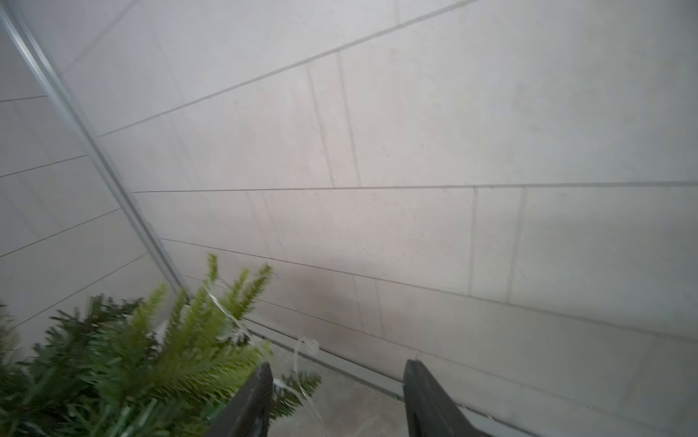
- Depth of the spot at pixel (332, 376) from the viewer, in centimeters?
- 45.6 cm
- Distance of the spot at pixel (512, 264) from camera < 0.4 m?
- Yes
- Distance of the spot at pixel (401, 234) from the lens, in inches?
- 11.7 in
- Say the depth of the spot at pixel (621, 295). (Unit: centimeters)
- 21.6 cm
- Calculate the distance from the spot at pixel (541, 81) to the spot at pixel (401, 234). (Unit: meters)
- 0.176 m
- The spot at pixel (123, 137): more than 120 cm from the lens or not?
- No
